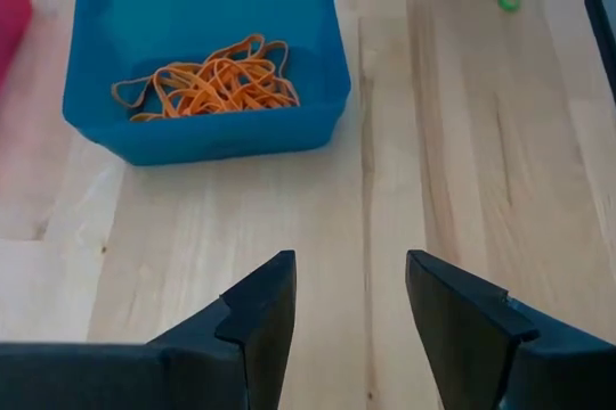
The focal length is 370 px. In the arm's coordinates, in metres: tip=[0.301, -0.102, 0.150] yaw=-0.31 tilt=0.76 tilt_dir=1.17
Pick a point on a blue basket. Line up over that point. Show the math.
Blue basket: at (136, 34)
Going straight down, the gripper lands at: (315, 327)
Error right in the image ≈ -0.150 m
Error up in the image ≈ 0.227 m
Image right, in the arm's axes = (cos(yaw), sin(yaw)) = (cos(-0.31), sin(-0.31)) = (0.952, -0.305)
Image up, in the arm's axes = (-sin(yaw), cos(yaw)) = (0.305, 0.952)
Move = error right · image right + error up · image up = -0.150 · (0.952, -0.305) + 0.227 · (0.305, 0.952) = (-0.074, 0.262) m
Target = tip + move = (0.301, -0.102) + (-0.074, 0.262) = (0.227, 0.160) m
Distance to move = √((-0.074)² + 0.262²) = 0.272 m
Already lined up (within 0.02 m)? 0.272 ≥ 0.02, so no
